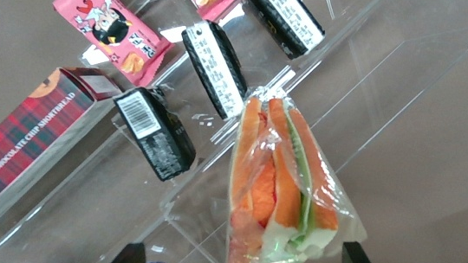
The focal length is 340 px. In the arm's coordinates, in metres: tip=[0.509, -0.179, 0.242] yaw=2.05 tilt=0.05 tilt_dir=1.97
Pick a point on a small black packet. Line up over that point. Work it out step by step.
Small black packet: at (159, 132)
Spot straight below the gripper: (247, 237)
Offset right in the picture: about -0.068 m
Offset up in the picture: about 0.040 m
Picture right, in the arm's axes = (cos(yaw), sin(yaw)) = (cos(2.05), sin(2.05)) = (-0.461, 0.887)
Picture up, in the arm's axes = (-sin(yaw), cos(yaw)) = (-0.887, -0.461)
Move = offset right * picture right + offset up * picture up = -0.068 * (-0.461, 0.887) + 0.040 * (-0.887, -0.461) = (-0.004, -0.079) m
Goal = tip + move = (0.509, -0.179) + (-0.004, -0.079) = (0.505, -0.258) m
Length of the move = sqrt((-0.004)^2 + (-0.079)^2) = 0.079 m
Lined up to begin with (within 0.02 m)? 0.079 >= 0.02, so no
